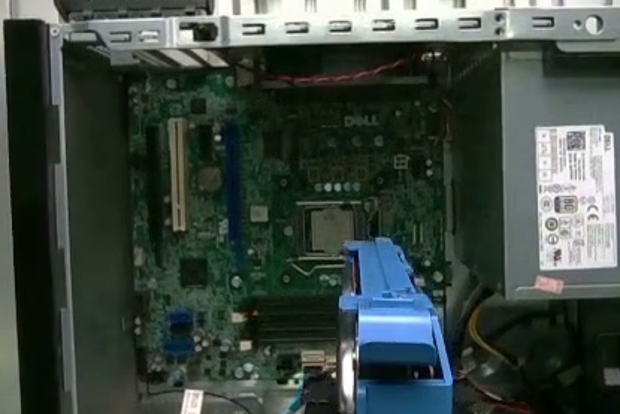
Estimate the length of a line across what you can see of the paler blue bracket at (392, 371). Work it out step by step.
True size: about 2.1 cm
Edges: (356, 375), (449, 366)
Apparent size = sqrt((449 - 356)^2 + (375 - 366)^2) = 93 px
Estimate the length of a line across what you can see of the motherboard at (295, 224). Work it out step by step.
True size: about 24.4 cm
Edges: (133, 229), (445, 221)
Apparent size = sqrt((445 - 133)^2 + (229 - 221)^2) = 312 px
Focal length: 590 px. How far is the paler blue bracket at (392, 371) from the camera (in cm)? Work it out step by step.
Depth = focal length * true size / apparent size = 590 * 2.1 / 93 = 13.3 cm
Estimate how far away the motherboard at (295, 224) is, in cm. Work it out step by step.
Depth = focal length * true size / apparent size = 590 * 24.4 / 312 = 46.1 cm
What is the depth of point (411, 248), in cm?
46.0
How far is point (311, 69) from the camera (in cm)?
31.7
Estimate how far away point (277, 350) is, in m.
0.46
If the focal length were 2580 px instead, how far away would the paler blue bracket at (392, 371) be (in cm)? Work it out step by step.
Depth = focal length * true size / apparent size = 2580 * 2.1 / 93 = 58.3 cm
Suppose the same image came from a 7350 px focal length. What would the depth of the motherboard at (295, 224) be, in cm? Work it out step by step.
Depth = focal length * true size / apparent size = 7350 * 24.4 / 312 = 574.8 cm
